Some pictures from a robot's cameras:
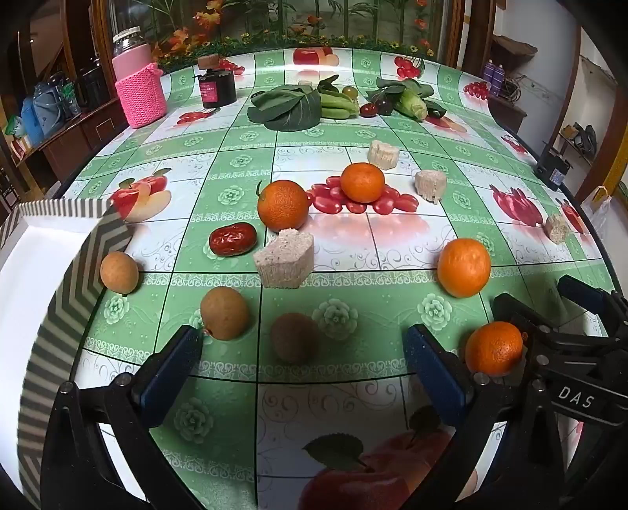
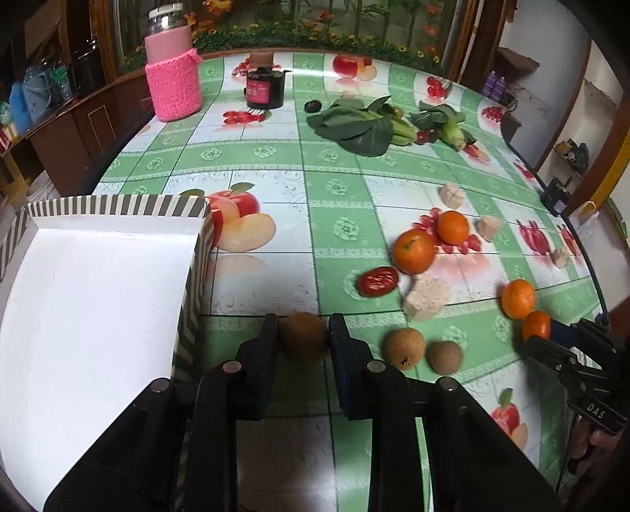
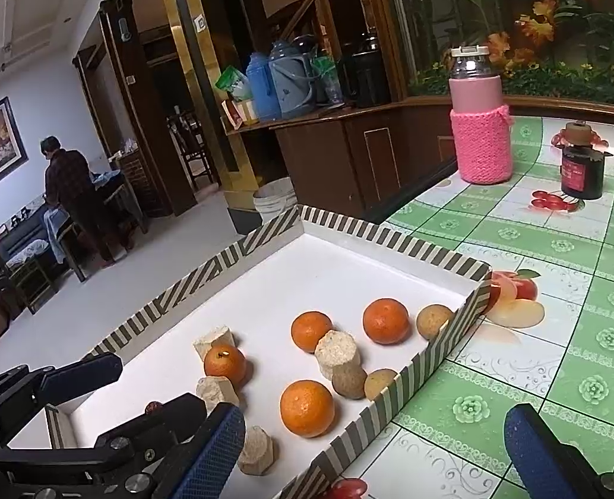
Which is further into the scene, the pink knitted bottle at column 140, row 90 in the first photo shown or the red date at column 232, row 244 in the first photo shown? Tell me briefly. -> The pink knitted bottle is farther.
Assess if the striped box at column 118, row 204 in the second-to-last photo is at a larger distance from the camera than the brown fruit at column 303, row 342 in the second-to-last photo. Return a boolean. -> true
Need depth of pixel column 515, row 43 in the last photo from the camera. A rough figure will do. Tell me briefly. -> About 96 centimetres from the camera.
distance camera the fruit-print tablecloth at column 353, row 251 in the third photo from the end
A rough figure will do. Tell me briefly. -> Somewhere near 14 centimetres.
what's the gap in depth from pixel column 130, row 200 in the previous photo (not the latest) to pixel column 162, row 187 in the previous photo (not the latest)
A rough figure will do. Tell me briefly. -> Pixel column 162, row 187 in the previous photo (not the latest) sits 6 centimetres further back.
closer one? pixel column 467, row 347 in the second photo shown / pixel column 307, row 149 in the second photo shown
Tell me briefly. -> pixel column 467, row 347 in the second photo shown
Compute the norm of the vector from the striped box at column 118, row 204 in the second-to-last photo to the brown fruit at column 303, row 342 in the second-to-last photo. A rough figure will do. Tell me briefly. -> Close to 16 centimetres.
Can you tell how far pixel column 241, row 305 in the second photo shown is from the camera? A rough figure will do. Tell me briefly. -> I'd say 15 centimetres.
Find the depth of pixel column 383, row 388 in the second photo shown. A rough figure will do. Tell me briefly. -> The camera is 7 centimetres from pixel column 383, row 388 in the second photo shown.
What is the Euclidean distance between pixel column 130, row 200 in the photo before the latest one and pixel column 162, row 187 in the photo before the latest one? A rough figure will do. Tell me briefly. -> It comes to 7 centimetres.
